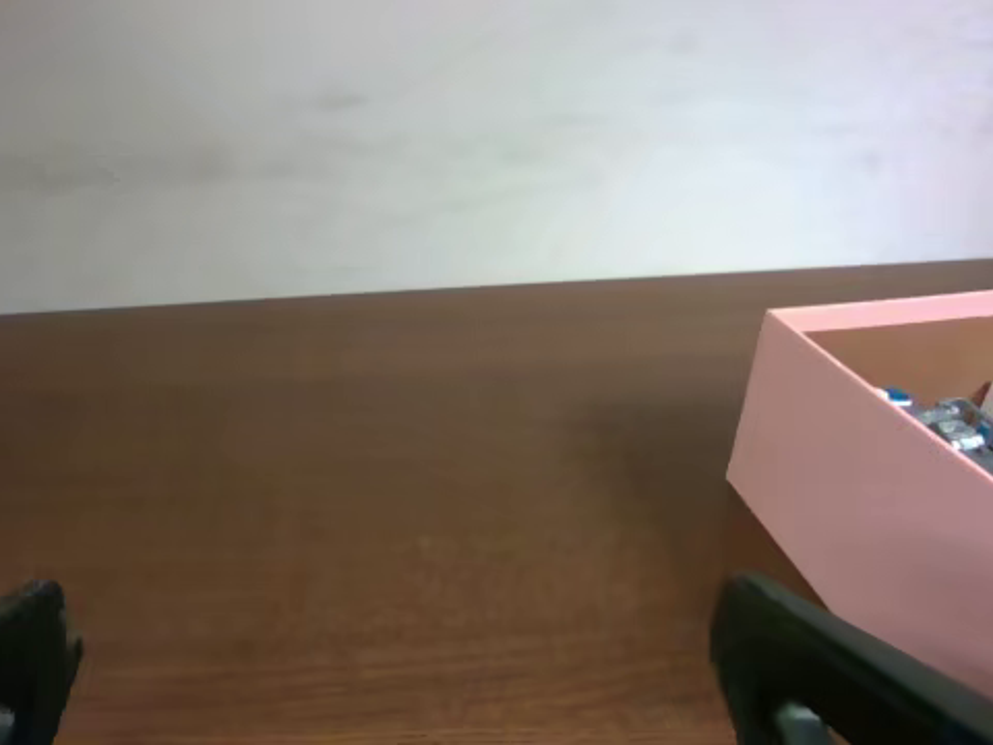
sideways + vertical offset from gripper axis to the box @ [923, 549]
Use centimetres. right by 19.1 centimetres, down by 9.2 centimetres
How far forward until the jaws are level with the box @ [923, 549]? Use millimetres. 119 millimetres
